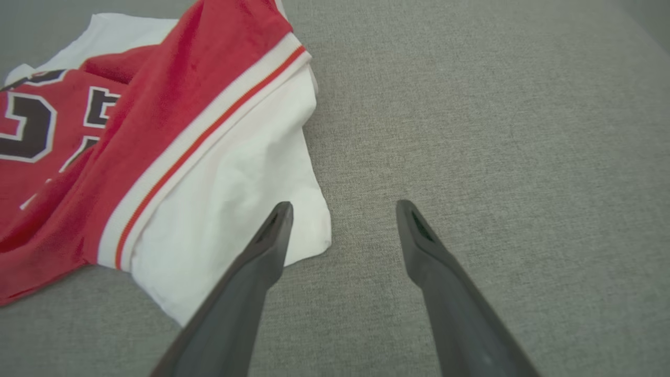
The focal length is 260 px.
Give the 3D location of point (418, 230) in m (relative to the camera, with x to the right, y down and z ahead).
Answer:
(0.029, 0.015, 0.089)

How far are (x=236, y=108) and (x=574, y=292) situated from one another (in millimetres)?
206

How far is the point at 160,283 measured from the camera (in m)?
0.120

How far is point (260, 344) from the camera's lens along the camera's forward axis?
128mm

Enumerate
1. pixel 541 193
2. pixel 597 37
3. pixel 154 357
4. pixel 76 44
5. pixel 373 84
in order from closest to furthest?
1. pixel 154 357
2. pixel 541 193
3. pixel 373 84
4. pixel 597 37
5. pixel 76 44

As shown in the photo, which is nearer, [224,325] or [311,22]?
[224,325]

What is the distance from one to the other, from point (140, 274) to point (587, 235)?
0.794ft

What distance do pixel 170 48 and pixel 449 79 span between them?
18.2cm

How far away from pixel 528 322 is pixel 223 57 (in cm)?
21.1

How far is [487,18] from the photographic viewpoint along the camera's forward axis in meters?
0.225

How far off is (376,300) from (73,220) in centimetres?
16.0

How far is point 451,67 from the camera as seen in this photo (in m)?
0.197

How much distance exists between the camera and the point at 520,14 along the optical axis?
228mm

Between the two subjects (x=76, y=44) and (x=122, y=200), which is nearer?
(x=122, y=200)

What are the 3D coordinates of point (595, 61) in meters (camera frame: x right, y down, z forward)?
(0.215, -0.105, 0.202)

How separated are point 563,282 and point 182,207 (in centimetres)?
20.4

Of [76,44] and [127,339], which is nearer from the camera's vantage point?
[127,339]

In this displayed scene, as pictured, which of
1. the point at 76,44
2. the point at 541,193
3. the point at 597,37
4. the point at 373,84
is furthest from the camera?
the point at 76,44

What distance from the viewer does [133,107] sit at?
0.131 metres

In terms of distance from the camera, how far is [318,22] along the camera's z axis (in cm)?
22.7

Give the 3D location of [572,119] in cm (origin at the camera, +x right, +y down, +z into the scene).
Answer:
(16.7, -4.8, 17.6)

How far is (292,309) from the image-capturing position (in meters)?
0.134

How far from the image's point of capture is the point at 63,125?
6.12 inches
